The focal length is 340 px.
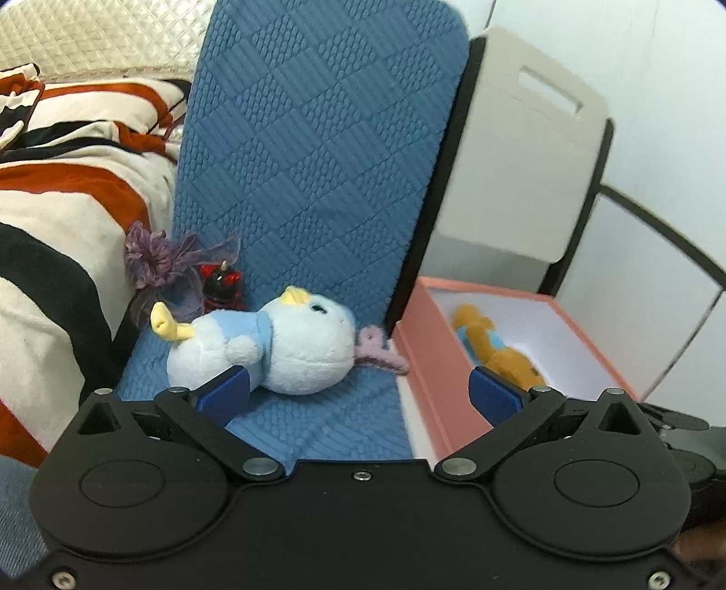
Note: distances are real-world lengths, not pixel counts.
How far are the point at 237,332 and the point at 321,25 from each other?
422 millimetres

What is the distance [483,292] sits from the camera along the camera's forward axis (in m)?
0.56

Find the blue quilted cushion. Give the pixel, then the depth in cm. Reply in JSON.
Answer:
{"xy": [318, 181], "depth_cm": 46.0}

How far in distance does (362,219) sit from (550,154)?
1.198ft

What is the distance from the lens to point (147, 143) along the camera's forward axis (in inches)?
20.66

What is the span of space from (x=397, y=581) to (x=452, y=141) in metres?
0.52

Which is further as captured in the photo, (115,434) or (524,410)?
(524,410)

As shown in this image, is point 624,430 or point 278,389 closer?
point 624,430

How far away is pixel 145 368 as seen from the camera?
1.201ft

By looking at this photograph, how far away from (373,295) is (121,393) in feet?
1.31

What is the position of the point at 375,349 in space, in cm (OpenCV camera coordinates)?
(1.4, 7.4, 50.6)

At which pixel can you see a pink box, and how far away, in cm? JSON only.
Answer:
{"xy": [431, 363], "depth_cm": 45.6}

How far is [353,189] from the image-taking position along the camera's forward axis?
1.527 feet

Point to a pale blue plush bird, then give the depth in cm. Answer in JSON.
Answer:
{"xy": [272, 345], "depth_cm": 36.4}

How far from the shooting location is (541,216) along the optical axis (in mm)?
554

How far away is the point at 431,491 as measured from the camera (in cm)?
5.6

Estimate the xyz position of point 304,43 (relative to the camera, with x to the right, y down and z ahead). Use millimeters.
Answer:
(-85, -354, 360)

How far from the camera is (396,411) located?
1.506ft

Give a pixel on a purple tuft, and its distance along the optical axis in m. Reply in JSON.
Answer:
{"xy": [159, 258], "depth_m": 0.437}

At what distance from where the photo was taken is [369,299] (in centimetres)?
54.1
